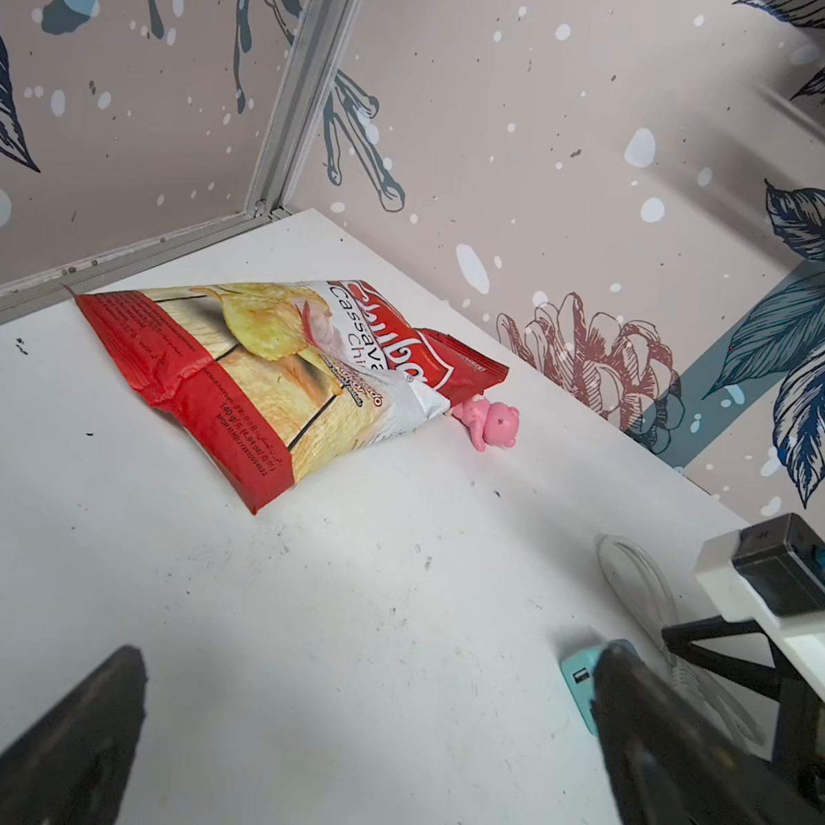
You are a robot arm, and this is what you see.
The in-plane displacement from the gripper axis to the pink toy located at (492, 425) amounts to 11.4 centimetres right and 11.1 centimetres down.
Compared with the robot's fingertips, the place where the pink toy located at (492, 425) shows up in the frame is higher.
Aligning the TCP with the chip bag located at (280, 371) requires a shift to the left.
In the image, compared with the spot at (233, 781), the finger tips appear higher.
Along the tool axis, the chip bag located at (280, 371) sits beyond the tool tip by 18.4 centimetres.
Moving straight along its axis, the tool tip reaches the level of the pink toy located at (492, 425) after 29.1 centimetres.
